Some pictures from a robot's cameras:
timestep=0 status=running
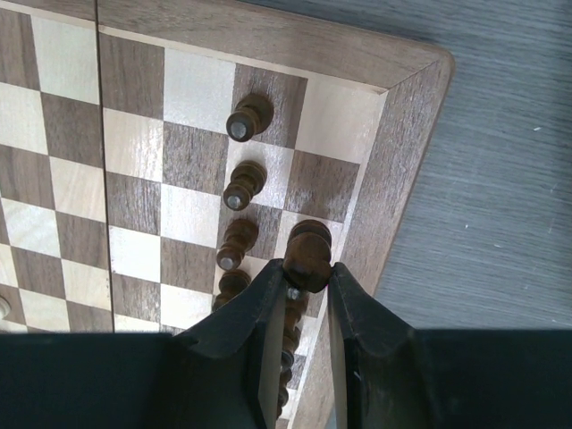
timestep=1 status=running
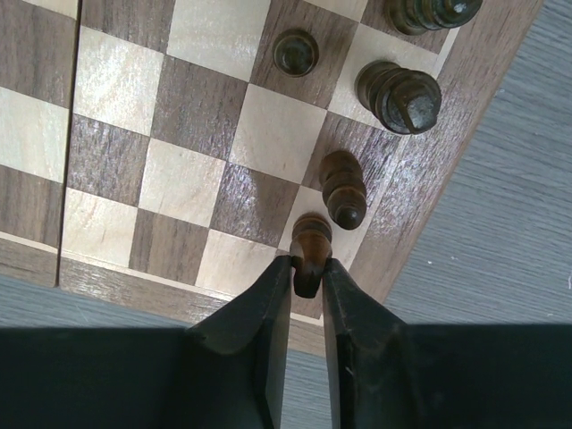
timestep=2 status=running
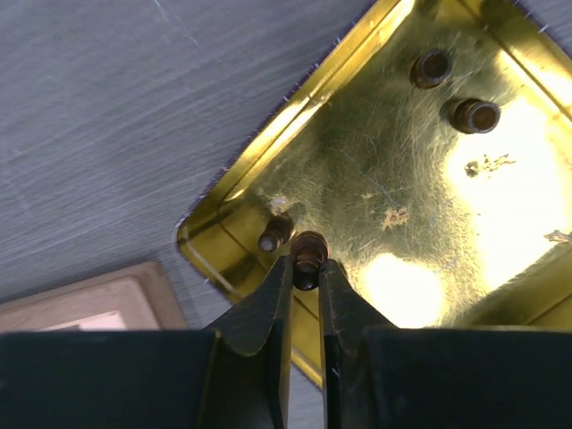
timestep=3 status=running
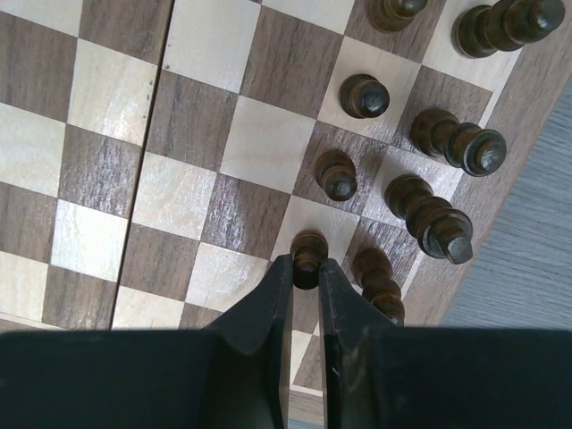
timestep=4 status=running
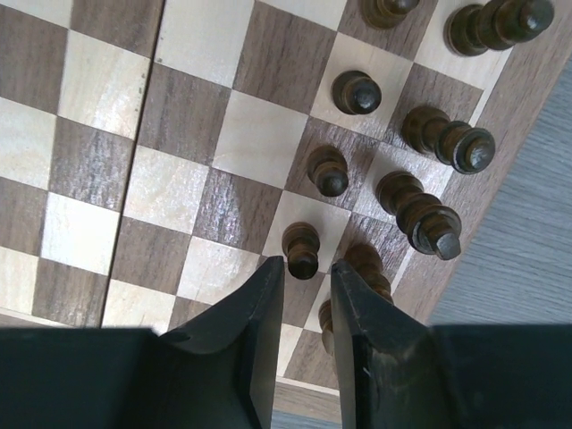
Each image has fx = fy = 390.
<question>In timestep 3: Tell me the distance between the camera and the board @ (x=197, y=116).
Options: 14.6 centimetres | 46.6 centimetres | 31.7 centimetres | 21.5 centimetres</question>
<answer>14.6 centimetres</answer>
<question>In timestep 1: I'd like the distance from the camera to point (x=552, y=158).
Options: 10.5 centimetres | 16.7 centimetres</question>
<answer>16.7 centimetres</answer>
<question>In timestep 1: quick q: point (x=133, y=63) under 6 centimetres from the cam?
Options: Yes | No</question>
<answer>No</answer>
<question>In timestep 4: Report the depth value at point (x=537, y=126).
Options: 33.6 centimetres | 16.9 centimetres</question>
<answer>16.9 centimetres</answer>
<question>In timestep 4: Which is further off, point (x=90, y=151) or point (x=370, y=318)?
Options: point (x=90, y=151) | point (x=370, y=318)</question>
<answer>point (x=90, y=151)</answer>
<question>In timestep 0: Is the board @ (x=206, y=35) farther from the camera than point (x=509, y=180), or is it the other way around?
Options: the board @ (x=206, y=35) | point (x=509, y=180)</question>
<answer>point (x=509, y=180)</answer>
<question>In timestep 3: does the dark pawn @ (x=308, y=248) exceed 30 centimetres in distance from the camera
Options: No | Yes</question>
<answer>No</answer>
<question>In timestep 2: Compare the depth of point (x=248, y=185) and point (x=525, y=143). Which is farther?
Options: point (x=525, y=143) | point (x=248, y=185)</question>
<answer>point (x=248, y=185)</answer>
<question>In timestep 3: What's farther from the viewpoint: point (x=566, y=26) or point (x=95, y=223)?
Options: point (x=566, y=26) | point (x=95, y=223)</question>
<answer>point (x=95, y=223)</answer>
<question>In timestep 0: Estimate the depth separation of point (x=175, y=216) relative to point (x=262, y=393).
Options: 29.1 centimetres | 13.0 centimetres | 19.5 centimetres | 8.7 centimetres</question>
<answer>13.0 centimetres</answer>
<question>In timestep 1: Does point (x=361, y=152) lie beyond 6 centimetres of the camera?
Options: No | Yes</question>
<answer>Yes</answer>
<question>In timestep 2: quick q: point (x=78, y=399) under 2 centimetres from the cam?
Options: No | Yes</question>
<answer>No</answer>
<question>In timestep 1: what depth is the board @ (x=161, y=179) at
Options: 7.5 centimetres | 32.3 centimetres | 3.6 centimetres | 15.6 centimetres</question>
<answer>15.6 centimetres</answer>
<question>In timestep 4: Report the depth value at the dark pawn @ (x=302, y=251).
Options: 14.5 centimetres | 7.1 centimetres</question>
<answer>14.5 centimetres</answer>
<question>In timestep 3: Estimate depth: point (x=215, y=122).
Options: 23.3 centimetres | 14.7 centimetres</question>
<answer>14.7 centimetres</answer>
